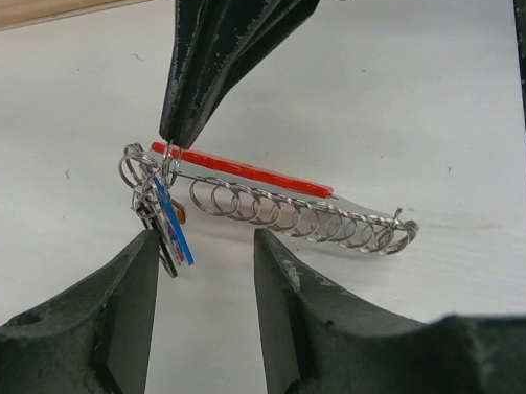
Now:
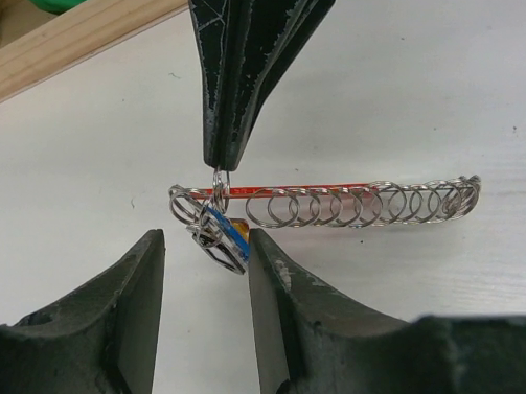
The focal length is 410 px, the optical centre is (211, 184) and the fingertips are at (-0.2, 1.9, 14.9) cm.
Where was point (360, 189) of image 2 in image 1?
[302, 203]
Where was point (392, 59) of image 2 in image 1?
[351, 86]
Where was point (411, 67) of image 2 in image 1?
[367, 97]
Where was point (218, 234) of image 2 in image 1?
[155, 205]
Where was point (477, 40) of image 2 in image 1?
[428, 86]
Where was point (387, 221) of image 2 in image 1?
[321, 238]
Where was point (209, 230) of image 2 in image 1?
[148, 198]
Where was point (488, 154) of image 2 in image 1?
[424, 188]
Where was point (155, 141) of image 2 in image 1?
[104, 116]
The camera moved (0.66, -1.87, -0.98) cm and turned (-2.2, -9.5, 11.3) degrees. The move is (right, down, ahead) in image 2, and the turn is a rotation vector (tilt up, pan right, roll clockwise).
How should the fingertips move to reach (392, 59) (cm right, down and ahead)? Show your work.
Same point in image 1: (351, 86)
Lens distortion: small
Without the rotation = (351, 86) rotated by (2.2, 9.5, -11.3) degrees = (408, 27)
Shift in y = 27 - 59 = -32 px
Pixels from centre = 27 - 184 = -157 px
Depth = (focal length * move down - pixels from centre * move ahead) / shift = (410 * (-1.87) - (-157) * (-0.98)) / (-32) = (-766.7 - 153.86) / (-32) = -920.56 / (-32) = 28.8 cm
Right of the camera: about 12.9 cm
Down from the camera: about -8.9 cm
From the fingertips = (right, down, depth) - fingertips = (12.9, -8.9, 28.8) - (-0.2, 1.9, 14.9) = (13.1, -10.8, 13.9) cm
Would the fingertips close on that exact spot? no
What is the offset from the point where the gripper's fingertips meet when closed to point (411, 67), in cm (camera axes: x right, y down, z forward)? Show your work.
Same point in image 1: (367, 97)
Lens distortion: small
Without the rotation = (367, 97) rotated by (2.2, 9.5, -11.3) degrees = (428, 34)
Shift in y = 34 - 67 = -33 px
Pixels from centre = 34 - 184 = -150 px
Depth = (focal length * move down - pixels from centre * move ahead) / shift = (410 * (-1.87) - (-150) * (-0.98)) / (-33) = (-766.7 - 147) / (-33) = -913.7 / (-33) = 27.7 cm
Right of the camera: about 13.7 cm
Down from the camera: about -8.0 cm
From the fingertips = (right, down, depth) - fingertips = (13.7, -8.0, 27.7) - (-0.2, 1.9, 14.9) = (13.9, -9.9, 12.8) cm
Would the fingertips close on that exact spot? no
